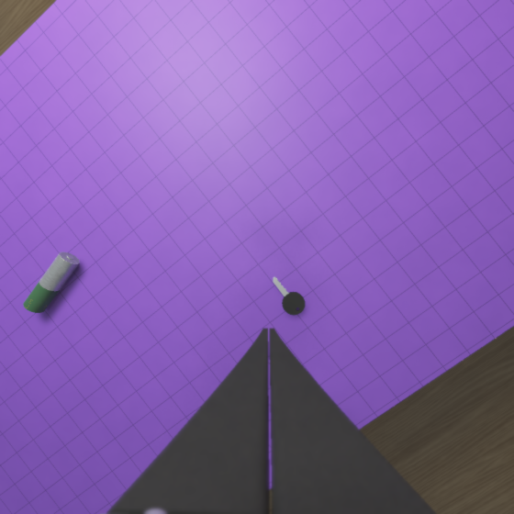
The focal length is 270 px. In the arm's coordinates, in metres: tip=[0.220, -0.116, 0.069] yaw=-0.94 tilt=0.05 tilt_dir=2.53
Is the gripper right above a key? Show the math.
Key: at (290, 299)
Spot straight below the gripper: (273, 297)
Error right in the image ≈ 0.018 m
Error up in the image ≈ -0.002 m
Image right, in the arm's axes = (cos(yaw), sin(yaw)) = (cos(-0.94), sin(-0.94)) = (0.590, -0.808)
Image up, in the arm's axes = (-sin(yaw), cos(yaw)) = (0.808, 0.590)
Move = error right × image right + error up × image up = 0.018 × (0.590, -0.808) + (-0.002) × (0.808, 0.590) = (0.009, -0.016) m
Target = tip + move = (0.220, -0.116) + (0.009, -0.016) = (0.229, -0.132) m
Length of the move = √(0.009² + (-0.016)²) = 0.018 m
Lined up (within 0.02 m)? 0.018 < 0.02, so yes
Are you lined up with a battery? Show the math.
Battery: at (51, 283)
Spot straight below the gripper: (273, 297)
Error right in the image ≈ -0.234 m
Error up in the image ≈ 0.019 m
Image right, in the arm's axes = (cos(yaw), sin(yaw)) = (cos(-0.94), sin(-0.94)) = (0.590, -0.808)
Image up, in the arm's axes = (-sin(yaw), cos(yaw)) = (0.808, 0.590)
Move = error right × image right + error up × image up = -0.234 × (0.590, -0.808) + 0.019 × (0.808, 0.590) = (-0.123, 0.200) m
Target = tip + move = (0.220, -0.116) + (-0.123, 0.200) = (0.097, 0.084) m
Length of the move = √((-0.123)² + 0.200²) = 0.235 m
Lined up (within 0.02 m)? 0.235 ≥ 0.02, so no
